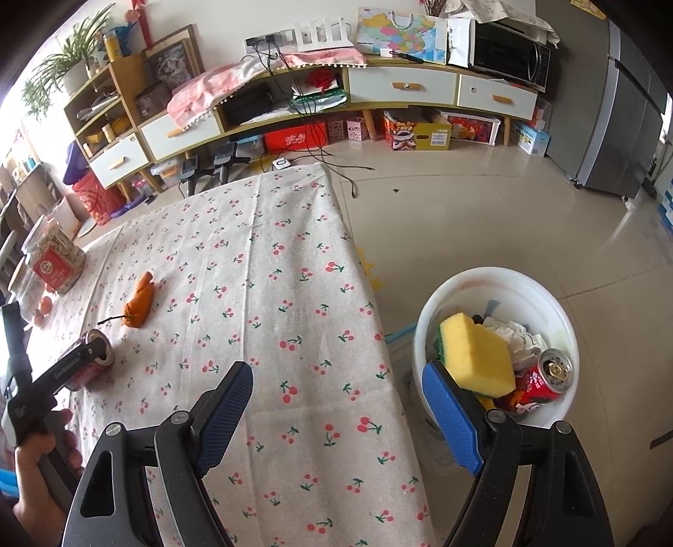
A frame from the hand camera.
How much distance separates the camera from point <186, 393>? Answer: approx. 19.2 cm
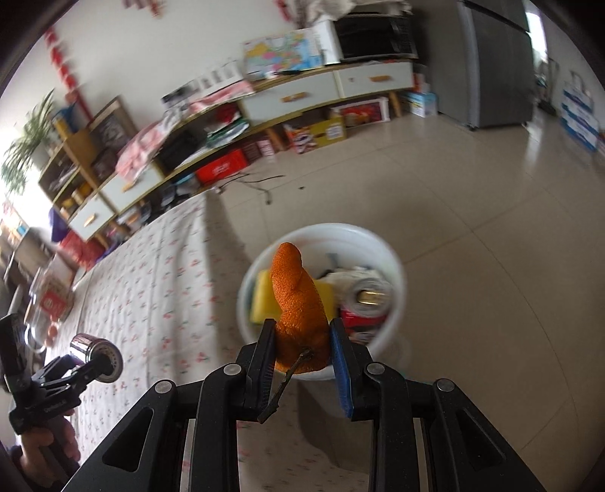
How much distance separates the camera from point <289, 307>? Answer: approx. 11.2 cm
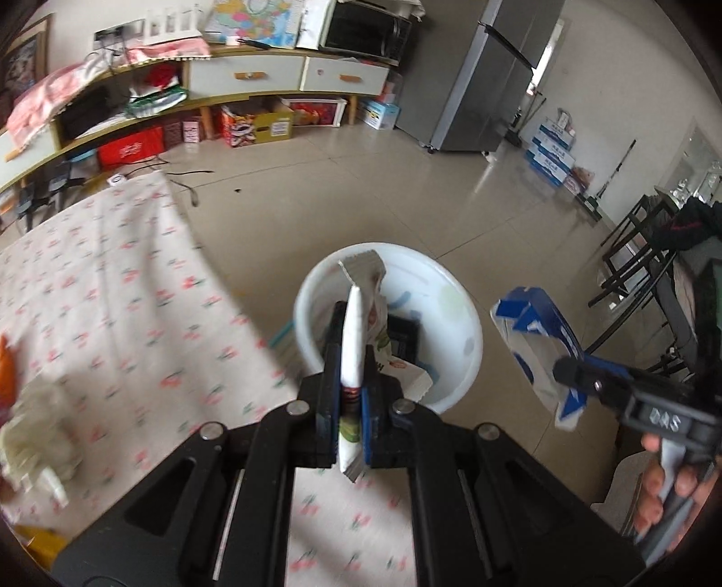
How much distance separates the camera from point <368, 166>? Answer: approx. 105.1 cm
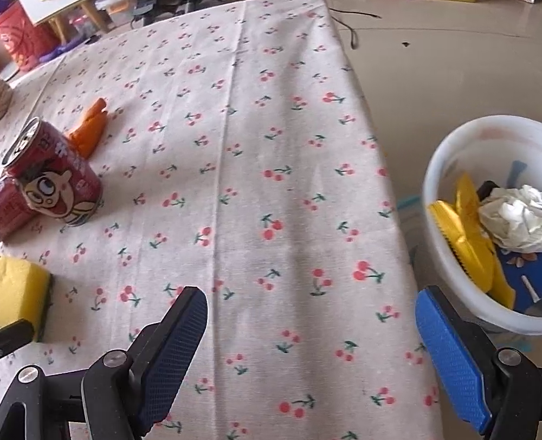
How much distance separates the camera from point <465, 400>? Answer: approx. 6.3 cm
